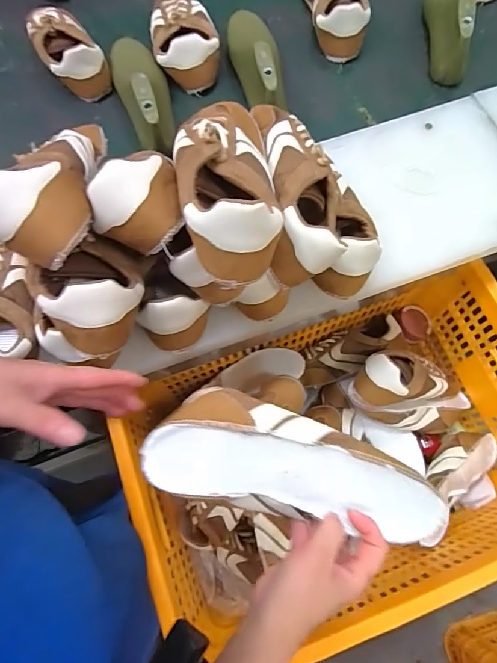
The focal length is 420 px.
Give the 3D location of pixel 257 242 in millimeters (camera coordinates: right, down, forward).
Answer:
(7, -73, 345)

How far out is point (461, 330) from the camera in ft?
2.45

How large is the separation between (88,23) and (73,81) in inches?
7.10

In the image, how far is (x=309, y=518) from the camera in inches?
14.31

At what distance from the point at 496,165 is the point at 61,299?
60.1 cm

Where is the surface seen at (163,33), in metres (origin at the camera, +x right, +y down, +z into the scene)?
(-0.142, -0.495, 0.698)

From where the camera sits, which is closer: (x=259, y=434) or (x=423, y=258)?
(x=259, y=434)

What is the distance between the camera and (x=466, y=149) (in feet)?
1.99

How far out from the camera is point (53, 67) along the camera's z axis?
0.67m

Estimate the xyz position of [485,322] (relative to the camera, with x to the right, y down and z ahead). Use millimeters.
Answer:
(383, -15, 679)

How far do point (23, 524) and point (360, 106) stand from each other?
2.431ft

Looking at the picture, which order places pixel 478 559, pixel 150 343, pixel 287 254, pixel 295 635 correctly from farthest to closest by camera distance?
1. pixel 478 559
2. pixel 150 343
3. pixel 287 254
4. pixel 295 635

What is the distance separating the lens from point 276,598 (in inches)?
12.09

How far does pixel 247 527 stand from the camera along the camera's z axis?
707 mm

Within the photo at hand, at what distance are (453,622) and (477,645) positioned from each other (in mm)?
154

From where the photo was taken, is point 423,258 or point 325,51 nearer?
point 423,258

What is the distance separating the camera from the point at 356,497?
0.36m

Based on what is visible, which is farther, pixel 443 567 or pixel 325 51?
pixel 325 51

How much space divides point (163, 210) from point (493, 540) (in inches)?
24.27

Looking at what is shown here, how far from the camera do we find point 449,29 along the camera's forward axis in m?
0.65

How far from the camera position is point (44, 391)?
0.31 metres

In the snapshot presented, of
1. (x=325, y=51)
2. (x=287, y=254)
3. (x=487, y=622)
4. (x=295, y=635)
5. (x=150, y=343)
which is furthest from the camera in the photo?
(x=487, y=622)

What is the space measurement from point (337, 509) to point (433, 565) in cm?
33.3
